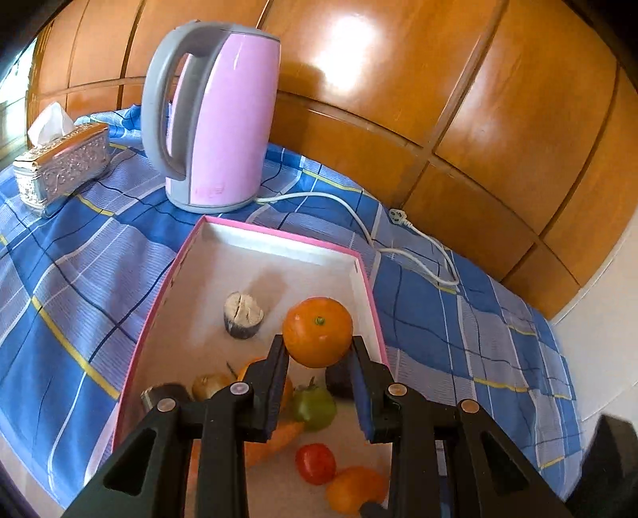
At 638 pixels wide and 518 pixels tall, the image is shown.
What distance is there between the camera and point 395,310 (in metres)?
0.29

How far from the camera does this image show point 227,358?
176 millimetres

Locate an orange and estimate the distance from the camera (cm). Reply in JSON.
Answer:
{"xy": [318, 332], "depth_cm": 9.8}

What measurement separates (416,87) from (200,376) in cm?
50.9

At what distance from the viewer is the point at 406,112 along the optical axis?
350 millimetres

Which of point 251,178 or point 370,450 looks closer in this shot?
point 370,450

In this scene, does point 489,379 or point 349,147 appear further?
point 349,147

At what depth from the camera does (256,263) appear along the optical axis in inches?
10.17

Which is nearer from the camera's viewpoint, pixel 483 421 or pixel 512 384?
pixel 483 421

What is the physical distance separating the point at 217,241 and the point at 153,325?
13.0 cm

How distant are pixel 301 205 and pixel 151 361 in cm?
30.4

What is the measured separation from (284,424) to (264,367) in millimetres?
74

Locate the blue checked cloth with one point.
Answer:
(72, 279)

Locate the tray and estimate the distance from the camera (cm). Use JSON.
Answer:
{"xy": [279, 237], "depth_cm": 26.6}

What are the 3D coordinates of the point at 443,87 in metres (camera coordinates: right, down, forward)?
(0.228, -0.343, 0.297)

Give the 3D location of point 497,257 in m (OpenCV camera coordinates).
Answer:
(0.456, -0.050, 0.494)

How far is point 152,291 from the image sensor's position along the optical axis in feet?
0.62

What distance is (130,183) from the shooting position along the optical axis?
28.5 cm

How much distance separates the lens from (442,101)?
31.7cm

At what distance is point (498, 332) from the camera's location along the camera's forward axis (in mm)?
350
